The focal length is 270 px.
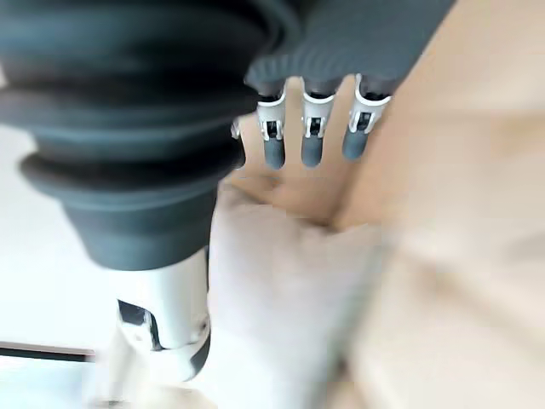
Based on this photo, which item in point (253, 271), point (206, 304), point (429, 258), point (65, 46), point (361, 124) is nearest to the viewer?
point (65, 46)

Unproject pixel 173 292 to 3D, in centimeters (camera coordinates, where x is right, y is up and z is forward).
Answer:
(-2.3, -2.0, 7.1)

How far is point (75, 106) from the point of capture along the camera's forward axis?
0.04 meters

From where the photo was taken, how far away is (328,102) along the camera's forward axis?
0.432 feet

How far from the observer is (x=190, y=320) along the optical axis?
8.4 cm

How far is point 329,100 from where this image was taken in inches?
5.17

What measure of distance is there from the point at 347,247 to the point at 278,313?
0.14m

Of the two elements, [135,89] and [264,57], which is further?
[264,57]

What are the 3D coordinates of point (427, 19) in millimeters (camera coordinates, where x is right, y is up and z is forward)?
(37, 44, 59)

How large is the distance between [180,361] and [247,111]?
86 mm

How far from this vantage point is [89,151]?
46 mm

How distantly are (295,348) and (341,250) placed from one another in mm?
160

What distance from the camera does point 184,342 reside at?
90 mm

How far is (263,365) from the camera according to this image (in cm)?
41.2

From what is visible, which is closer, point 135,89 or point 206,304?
point 135,89

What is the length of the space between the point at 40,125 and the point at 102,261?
0.03m

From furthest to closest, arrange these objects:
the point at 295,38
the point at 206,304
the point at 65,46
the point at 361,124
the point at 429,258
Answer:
the point at 429,258 → the point at 361,124 → the point at 206,304 → the point at 295,38 → the point at 65,46

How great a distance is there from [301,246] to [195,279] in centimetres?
36.5

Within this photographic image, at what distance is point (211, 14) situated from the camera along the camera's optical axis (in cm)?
4.1

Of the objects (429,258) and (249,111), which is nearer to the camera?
(249,111)

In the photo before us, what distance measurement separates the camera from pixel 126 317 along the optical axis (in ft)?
0.24

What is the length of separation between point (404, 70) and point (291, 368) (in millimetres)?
420

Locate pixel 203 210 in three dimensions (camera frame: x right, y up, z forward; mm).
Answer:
(-13, 2, 64)
